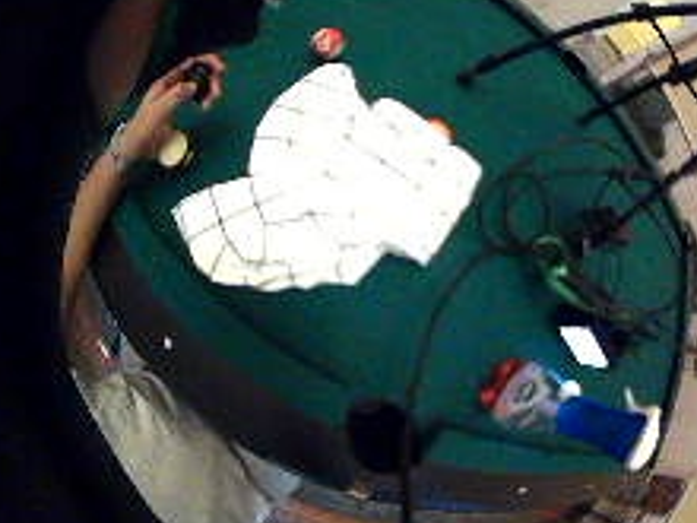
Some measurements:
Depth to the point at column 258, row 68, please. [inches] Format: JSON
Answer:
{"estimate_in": 13.6}
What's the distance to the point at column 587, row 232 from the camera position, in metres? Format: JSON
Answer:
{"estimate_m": 0.295}
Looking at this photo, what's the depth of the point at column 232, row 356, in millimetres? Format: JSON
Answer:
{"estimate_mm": 270}
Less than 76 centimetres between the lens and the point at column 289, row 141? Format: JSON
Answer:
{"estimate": true}
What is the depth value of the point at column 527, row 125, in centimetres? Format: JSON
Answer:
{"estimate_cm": 37.0}
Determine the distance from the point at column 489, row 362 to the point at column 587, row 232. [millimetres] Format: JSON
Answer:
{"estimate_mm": 309}
